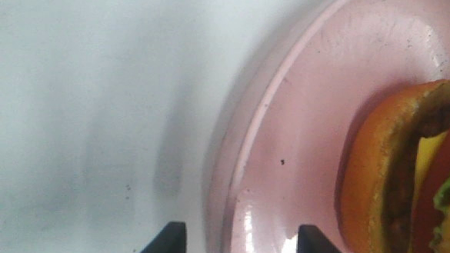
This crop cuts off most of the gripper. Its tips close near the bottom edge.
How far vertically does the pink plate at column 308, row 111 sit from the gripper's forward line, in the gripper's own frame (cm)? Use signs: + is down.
-3.1
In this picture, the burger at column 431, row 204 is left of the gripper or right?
right
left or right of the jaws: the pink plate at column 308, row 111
right
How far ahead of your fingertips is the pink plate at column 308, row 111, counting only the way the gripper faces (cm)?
5.4
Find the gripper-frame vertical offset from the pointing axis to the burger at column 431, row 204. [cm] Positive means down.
-0.2
